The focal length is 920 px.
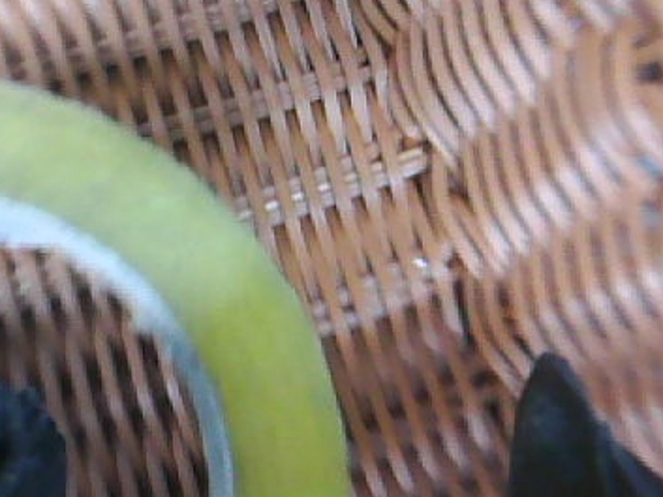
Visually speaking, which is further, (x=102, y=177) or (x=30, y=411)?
(x=102, y=177)

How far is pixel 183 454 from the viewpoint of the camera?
0.552 feet

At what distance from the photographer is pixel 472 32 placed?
155 mm

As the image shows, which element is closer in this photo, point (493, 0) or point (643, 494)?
point (643, 494)

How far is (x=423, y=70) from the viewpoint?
168 millimetres

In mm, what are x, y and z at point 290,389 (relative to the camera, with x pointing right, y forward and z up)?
(-5, 121, -19)

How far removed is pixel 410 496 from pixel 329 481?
5.2 cm

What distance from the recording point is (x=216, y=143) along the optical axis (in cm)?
17.4

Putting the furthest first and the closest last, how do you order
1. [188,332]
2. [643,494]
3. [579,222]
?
[579,222], [188,332], [643,494]

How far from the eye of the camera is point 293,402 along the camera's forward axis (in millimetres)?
121

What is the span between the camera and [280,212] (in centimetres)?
17.3

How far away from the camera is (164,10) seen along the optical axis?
17.5 centimetres

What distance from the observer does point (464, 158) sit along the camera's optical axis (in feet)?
0.541

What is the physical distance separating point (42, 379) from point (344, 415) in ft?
0.184

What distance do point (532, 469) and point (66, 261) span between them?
3.89 inches

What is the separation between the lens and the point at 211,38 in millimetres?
175

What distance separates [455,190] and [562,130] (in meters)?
0.030

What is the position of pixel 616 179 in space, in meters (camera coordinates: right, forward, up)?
(0.042, 0.137, 0.010)

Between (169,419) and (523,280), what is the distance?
0.068 m

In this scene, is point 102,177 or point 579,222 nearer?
point 102,177

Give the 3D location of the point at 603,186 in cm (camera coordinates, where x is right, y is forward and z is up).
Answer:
(4.1, 14.0, 0.9)

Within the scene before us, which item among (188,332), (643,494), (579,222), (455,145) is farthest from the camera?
(455,145)

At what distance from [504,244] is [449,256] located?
14 millimetres
